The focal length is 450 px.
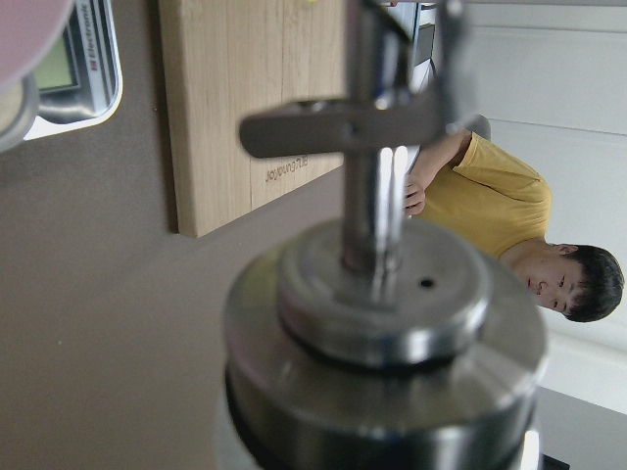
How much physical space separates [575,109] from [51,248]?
221.7cm

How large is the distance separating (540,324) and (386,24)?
9.1 cm

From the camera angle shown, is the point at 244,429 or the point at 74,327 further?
the point at 74,327

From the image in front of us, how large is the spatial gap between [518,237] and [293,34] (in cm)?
109.6

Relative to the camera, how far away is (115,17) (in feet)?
0.775

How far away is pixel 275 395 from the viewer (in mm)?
110

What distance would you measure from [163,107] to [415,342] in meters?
0.230

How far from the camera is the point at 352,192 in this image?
12.2cm

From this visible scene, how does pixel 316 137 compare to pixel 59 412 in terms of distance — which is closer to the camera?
pixel 316 137

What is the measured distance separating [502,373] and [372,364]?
0.106 ft

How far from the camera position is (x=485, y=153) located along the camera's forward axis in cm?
125.6

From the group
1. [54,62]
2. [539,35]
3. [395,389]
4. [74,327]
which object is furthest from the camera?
[539,35]

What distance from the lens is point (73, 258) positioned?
24.8 cm

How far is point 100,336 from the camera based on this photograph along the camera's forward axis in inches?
10.85

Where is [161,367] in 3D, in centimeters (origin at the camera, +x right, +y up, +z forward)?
(-11.3, -9.9, 33.3)

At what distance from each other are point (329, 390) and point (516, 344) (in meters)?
0.052

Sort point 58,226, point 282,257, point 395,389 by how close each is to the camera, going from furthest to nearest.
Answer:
point 58,226, point 282,257, point 395,389

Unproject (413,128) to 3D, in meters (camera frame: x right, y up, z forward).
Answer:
(0.024, 0.025, 0.108)

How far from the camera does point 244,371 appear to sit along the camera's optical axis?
11.7 cm

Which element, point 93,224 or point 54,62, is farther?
point 93,224

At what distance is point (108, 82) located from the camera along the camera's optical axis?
0.715 feet

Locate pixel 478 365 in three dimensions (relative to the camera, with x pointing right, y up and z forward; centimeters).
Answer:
(4.2, -3.4, 11.5)

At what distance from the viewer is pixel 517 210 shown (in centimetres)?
125.4
